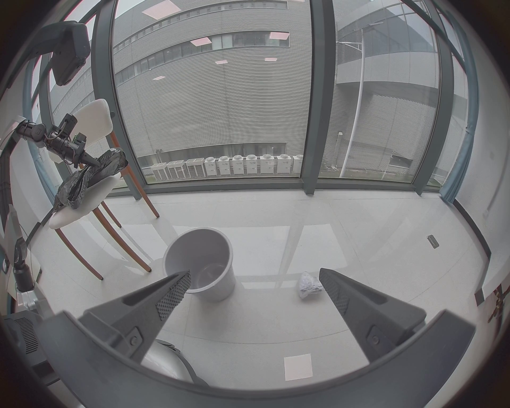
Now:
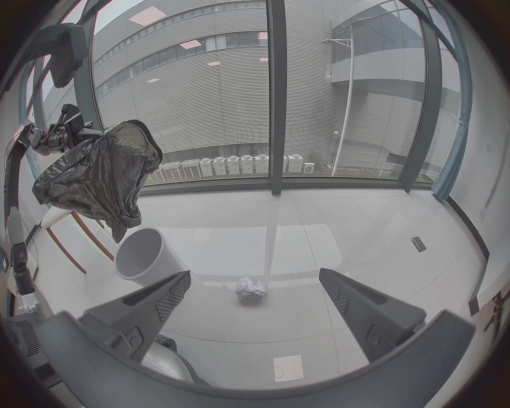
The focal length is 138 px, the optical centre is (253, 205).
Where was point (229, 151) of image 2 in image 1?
[234, 150]
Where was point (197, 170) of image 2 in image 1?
[201, 169]
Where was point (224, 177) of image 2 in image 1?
[229, 176]
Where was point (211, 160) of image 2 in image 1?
[216, 159]
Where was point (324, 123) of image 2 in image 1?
[330, 123]
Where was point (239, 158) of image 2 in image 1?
[244, 157]
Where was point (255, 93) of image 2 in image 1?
[262, 93]
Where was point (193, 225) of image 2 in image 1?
[199, 225]
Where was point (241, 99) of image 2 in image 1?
[247, 98]
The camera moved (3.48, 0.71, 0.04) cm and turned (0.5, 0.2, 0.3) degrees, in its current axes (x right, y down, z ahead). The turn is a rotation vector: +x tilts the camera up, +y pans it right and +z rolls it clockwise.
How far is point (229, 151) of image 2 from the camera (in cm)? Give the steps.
In image 1: (234, 150)
Lens distortion: small
Without the rotation = (234, 150) rotated by (-0.5, -0.2, -0.3) degrees = (233, 151)
Parallax in x = 233 - 229 = 4 px, too small to triangulate
Depth: about 95.3 cm
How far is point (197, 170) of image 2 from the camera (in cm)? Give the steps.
In image 1: (201, 169)
Lens distortion: small
Without the rotation = (201, 169) rotated by (-0.5, -0.2, -0.3) degrees = (200, 171)
Parallax in x = 200 - 197 = 3 px, too small to triangulate
Depth: about 104.6 cm
